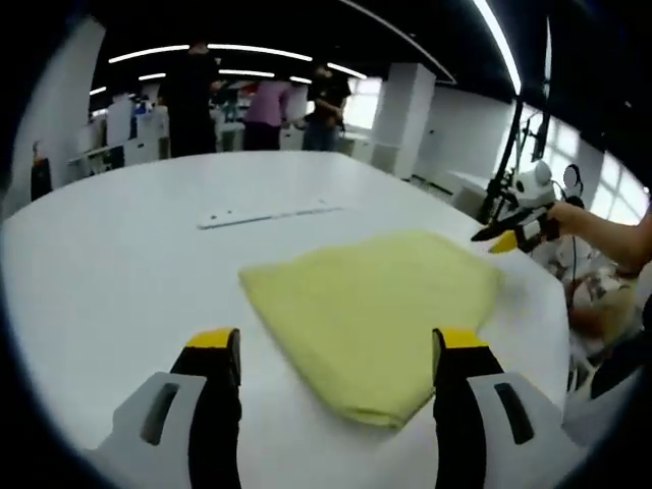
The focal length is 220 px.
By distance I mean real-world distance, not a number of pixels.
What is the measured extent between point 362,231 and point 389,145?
152.76 inches

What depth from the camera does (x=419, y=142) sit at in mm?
4064

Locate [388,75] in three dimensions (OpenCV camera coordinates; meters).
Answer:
(1.128, -3.498, 3.519)

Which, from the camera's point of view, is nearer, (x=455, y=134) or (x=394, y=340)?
(x=394, y=340)

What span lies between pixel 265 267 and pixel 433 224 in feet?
1.343

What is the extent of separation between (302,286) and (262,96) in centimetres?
210.0

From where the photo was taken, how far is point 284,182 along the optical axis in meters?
0.538

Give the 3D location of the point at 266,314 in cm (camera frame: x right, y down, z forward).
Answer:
(-6.7, 7.1, 19.4)

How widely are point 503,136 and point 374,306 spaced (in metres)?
4.755

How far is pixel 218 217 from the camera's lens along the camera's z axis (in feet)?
1.101

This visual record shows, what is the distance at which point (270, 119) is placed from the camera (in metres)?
1.708

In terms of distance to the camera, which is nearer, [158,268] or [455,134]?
[158,268]

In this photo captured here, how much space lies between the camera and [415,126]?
12.412ft

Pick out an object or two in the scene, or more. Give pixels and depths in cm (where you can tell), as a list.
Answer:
- thin pale strip (267,215): 37.1 cm
- white table (122,255)

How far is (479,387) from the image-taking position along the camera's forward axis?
5.0cm

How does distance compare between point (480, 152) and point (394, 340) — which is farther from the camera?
point (480, 152)

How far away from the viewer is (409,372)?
0.161 m

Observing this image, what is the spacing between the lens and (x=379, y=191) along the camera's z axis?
63.0 cm
